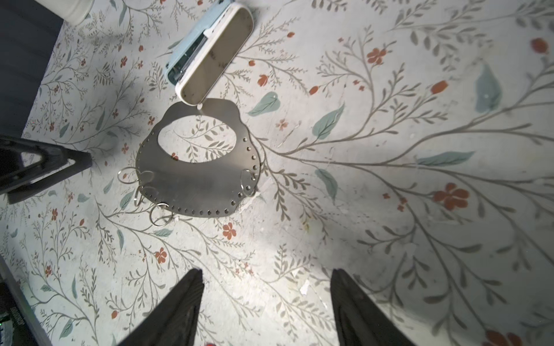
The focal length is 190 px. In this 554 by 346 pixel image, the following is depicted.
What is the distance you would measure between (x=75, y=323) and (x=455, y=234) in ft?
1.33

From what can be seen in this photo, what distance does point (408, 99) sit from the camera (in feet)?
0.45

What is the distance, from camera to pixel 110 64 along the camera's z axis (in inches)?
12.30

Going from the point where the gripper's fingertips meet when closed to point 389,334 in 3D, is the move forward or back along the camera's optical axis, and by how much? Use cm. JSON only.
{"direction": "back", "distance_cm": 3.4}

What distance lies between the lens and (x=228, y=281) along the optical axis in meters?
0.17

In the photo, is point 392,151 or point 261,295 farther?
point 261,295

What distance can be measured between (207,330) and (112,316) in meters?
0.14

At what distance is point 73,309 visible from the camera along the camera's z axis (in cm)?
25.0

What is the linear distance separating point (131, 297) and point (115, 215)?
9.4 centimetres

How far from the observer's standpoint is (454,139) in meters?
0.12

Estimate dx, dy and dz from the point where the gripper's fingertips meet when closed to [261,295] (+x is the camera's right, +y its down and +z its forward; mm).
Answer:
(-4, 45, 62)

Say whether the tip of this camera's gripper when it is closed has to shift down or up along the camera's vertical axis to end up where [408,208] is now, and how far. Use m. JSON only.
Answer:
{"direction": "up", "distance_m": 0.026}

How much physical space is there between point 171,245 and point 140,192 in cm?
7.8

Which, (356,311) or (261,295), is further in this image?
(261,295)

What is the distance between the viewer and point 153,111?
0.815 feet

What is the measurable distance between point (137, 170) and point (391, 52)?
0.940ft

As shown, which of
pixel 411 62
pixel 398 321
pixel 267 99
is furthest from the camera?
pixel 267 99

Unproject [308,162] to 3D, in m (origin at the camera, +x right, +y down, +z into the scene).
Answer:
(0.033, -0.005, 0.159)

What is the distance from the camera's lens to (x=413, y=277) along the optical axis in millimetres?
121

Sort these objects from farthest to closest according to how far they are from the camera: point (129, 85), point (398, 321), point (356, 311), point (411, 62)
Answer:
point (129, 85), point (411, 62), point (398, 321), point (356, 311)

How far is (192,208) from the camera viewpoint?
199mm

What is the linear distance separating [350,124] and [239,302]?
0.16 meters

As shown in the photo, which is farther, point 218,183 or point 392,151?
point 218,183

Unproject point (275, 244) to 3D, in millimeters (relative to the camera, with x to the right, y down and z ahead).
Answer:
(7, 58, 158)

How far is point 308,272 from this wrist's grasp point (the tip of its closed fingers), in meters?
0.06

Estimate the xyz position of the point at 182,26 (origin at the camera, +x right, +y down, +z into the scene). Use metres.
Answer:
(-0.110, -0.174, 0.253)

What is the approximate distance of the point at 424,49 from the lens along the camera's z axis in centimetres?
13.8
